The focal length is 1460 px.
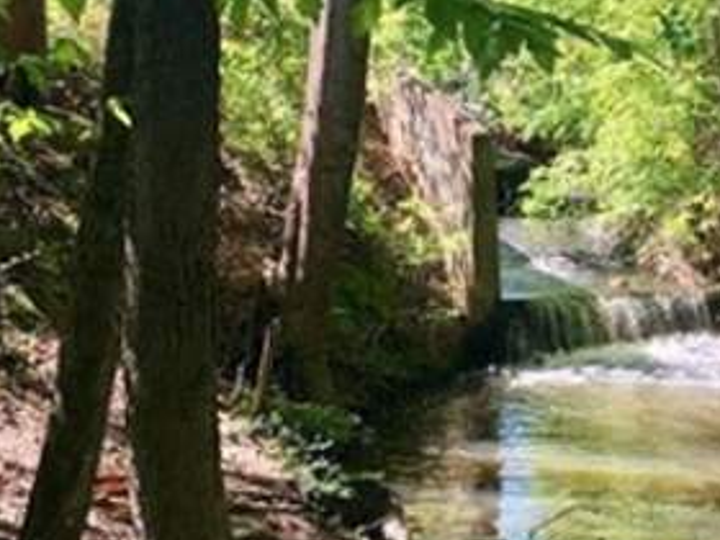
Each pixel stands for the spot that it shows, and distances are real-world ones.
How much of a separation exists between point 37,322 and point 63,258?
26.0 inches

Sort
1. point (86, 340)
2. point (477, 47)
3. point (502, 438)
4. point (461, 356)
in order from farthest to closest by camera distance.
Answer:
1. point (461, 356)
2. point (502, 438)
3. point (86, 340)
4. point (477, 47)

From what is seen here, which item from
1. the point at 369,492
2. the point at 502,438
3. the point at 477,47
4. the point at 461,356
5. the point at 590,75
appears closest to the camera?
the point at 477,47

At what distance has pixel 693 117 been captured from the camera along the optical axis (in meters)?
15.3

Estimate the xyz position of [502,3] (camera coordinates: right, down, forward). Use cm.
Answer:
(16, -31, 167)

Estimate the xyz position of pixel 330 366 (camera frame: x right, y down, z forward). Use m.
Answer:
(-0.21, 0.72, 11.06)

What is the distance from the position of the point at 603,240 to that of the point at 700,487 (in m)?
11.3

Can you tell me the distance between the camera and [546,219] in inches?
867

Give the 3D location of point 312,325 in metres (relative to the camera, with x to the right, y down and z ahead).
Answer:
(-0.31, 0.37, 9.96)

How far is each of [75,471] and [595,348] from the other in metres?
11.8

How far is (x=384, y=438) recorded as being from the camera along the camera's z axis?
34.7ft

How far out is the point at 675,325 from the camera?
1572 centimetres

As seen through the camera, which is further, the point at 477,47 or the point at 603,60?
the point at 603,60

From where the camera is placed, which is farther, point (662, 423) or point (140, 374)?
point (662, 423)

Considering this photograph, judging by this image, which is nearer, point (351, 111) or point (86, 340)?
point (86, 340)

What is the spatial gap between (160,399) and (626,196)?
12.6 m

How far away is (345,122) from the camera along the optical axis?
9591 mm

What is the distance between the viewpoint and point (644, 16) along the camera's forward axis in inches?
610

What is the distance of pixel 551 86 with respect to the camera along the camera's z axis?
19.9 metres

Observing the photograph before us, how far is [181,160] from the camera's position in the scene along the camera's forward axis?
3823 mm

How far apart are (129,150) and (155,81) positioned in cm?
19

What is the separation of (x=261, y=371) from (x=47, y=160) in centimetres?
222

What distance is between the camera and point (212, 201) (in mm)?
3972
